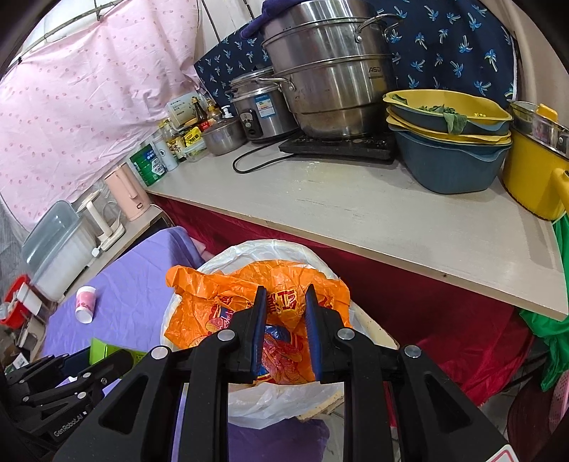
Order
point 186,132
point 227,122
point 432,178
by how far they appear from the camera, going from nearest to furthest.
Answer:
point 432,178
point 227,122
point 186,132

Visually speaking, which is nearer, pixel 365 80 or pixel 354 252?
pixel 354 252

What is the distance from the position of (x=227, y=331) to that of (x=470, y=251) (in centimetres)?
27.9

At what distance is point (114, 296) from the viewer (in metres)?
0.404

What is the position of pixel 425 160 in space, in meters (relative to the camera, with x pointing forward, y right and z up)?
(0.262, 0.204, 0.116)

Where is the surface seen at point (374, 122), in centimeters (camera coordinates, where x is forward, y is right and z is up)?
(39.1, 18.5, 24.4)

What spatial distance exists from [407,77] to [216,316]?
808mm

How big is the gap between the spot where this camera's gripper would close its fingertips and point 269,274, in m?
0.027

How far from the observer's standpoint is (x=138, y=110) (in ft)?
2.632

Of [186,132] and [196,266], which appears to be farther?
[186,132]

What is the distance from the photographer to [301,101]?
39.2 centimetres

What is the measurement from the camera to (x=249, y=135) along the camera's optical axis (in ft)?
2.276

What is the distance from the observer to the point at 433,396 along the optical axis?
0.045 m

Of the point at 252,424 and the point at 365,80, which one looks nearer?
the point at 252,424

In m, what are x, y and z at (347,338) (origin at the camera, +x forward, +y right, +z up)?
(0.074, 0.023, -0.037)

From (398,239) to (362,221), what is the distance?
0.061 metres

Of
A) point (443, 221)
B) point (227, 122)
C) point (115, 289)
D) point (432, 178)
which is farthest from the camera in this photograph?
point (227, 122)

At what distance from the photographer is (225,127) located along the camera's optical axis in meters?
0.726

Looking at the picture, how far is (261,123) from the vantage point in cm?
63.7

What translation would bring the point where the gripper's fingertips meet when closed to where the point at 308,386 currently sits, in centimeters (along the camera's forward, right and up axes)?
(3.2, 1.8, -9.3)

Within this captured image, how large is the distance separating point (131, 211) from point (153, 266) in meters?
0.538

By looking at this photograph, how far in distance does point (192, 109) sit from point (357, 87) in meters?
1.062

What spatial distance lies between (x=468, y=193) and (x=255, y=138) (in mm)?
646

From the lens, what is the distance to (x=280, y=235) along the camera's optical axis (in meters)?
0.376

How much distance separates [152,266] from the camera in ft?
1.457

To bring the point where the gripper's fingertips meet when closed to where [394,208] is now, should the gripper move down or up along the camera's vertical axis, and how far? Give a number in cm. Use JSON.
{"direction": "up", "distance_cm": 8.1}

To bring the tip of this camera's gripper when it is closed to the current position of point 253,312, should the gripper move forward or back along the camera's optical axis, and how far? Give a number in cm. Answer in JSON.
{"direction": "back", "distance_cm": 3.5}
